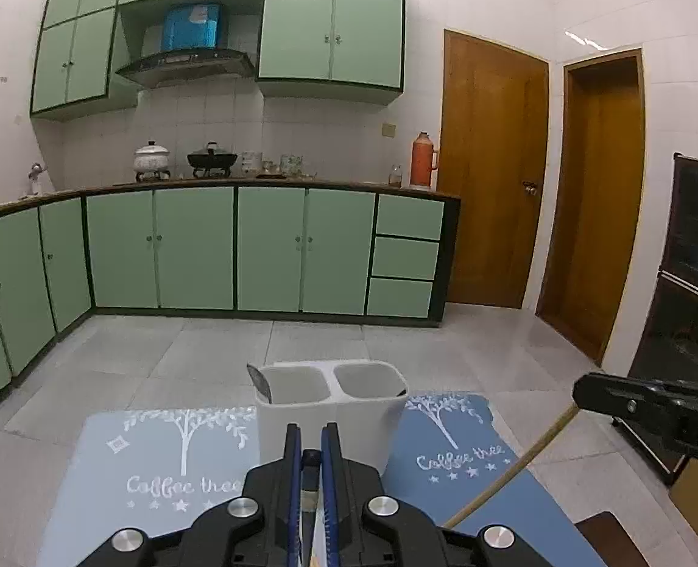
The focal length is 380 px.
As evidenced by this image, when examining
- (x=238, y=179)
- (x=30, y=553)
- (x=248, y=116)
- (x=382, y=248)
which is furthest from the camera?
(x=248, y=116)

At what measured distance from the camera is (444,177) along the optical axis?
2.50 m

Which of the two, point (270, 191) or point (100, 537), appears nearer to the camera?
point (100, 537)

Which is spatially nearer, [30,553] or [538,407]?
[30,553]

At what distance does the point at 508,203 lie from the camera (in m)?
2.61

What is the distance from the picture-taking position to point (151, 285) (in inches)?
76.57

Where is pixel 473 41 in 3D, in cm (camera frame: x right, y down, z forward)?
(94.5, -179.7, 221.3)

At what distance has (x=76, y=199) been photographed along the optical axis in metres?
1.67

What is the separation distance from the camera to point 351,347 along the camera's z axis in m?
1.86

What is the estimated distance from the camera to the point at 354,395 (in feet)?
1.23

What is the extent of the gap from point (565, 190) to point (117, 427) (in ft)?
9.79

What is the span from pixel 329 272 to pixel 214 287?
0.65m

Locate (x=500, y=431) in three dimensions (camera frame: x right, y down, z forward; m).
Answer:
(0.606, 0.552, 1.291)

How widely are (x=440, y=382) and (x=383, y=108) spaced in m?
1.77

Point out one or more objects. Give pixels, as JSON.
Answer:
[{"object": "dark chopstick", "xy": [309, 508]}, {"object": "white two-compartment utensil holder", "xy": [329, 417]}]

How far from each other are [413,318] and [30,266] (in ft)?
6.81

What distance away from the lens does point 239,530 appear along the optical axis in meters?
0.06

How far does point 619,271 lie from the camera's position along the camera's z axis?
1.99 meters
